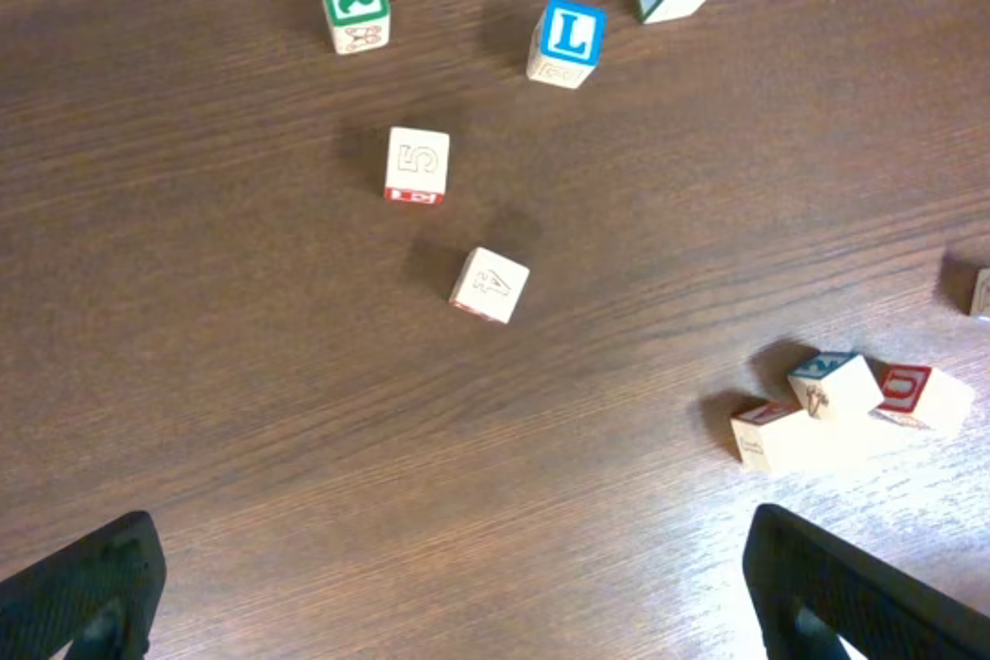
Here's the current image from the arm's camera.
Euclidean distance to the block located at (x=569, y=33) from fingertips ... 0.289m.
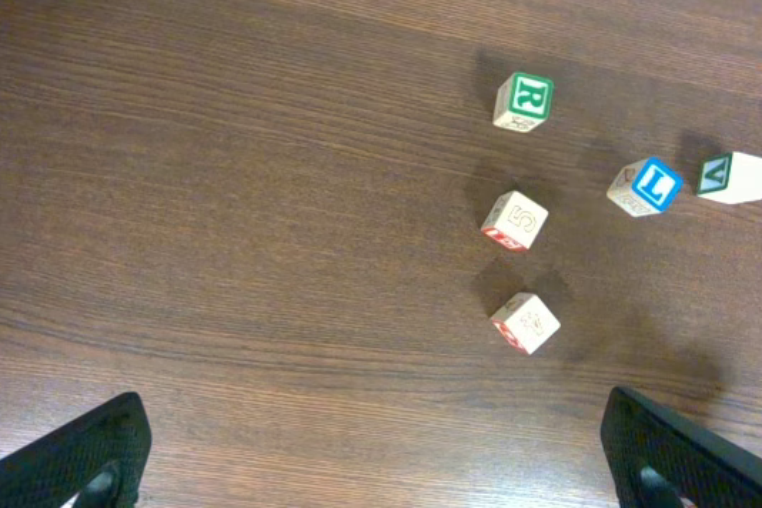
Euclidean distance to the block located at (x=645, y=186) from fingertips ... 0.318m.
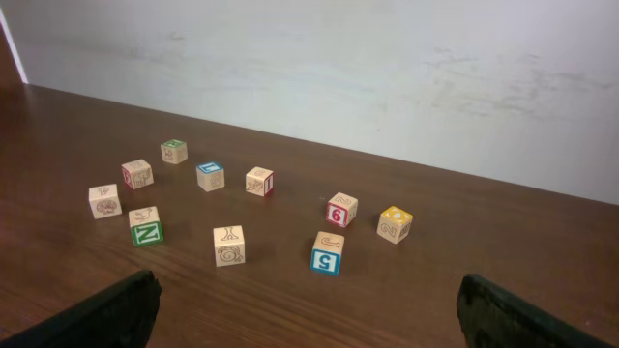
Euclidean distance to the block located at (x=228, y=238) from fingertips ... 0.251m.
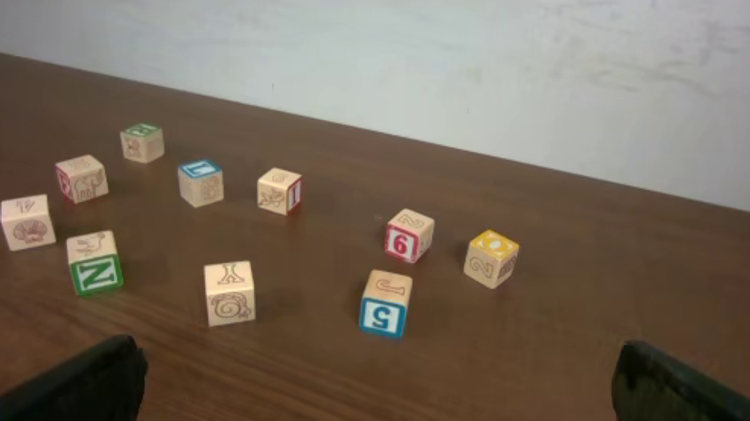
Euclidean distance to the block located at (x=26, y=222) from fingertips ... 0.381m.
